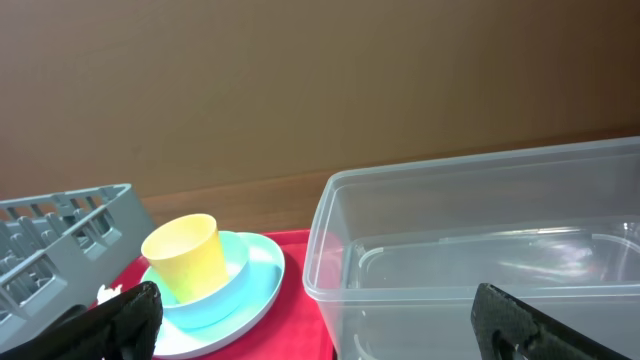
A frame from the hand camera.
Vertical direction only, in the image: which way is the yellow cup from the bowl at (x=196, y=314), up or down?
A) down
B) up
B) up

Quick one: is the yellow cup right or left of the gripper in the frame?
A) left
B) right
A) left

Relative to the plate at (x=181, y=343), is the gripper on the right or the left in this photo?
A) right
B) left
A) right

